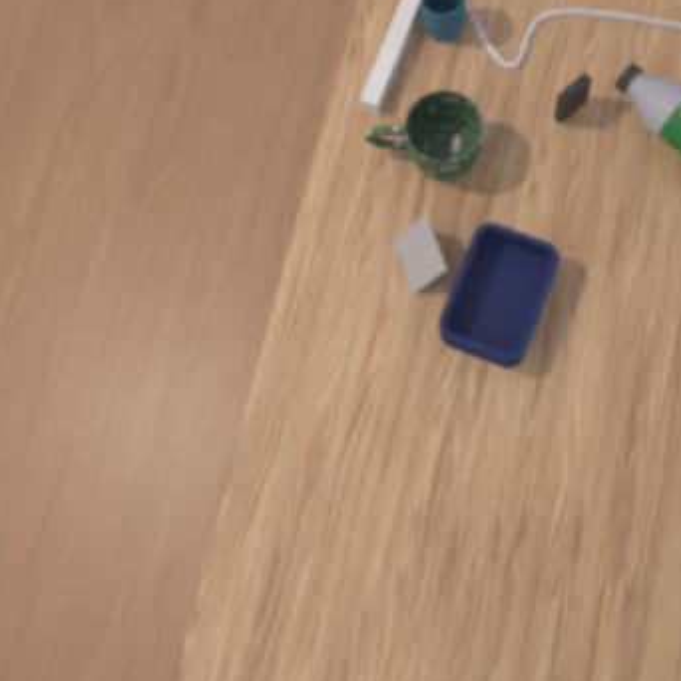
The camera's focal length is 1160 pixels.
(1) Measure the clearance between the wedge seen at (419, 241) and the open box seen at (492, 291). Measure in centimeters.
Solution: 1
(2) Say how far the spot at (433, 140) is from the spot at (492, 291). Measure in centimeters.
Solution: 17
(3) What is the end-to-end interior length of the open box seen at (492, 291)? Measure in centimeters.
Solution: 11
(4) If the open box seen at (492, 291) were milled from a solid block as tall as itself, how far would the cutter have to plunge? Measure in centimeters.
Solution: 3
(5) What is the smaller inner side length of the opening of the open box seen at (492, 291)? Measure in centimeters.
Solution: 7
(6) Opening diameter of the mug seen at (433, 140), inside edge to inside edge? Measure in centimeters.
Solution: 7
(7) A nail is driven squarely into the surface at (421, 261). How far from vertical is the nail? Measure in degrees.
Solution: 50
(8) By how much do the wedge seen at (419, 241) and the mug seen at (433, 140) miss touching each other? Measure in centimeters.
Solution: 5
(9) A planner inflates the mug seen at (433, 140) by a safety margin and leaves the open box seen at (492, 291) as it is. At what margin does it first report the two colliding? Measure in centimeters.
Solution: 6
